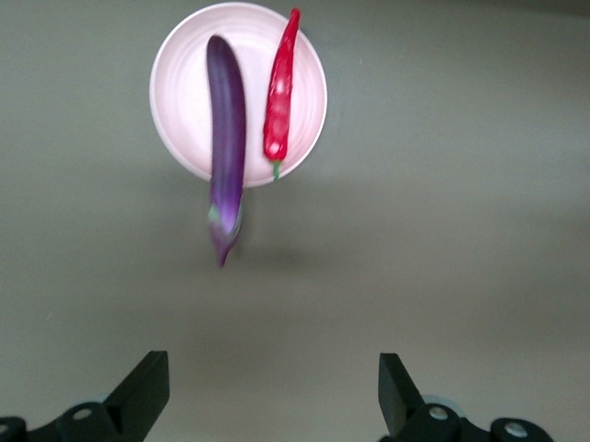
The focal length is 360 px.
Closer to the TCP: the eggplant at (227,130) or the pink plate at (181,101)?

The eggplant is the closer one.

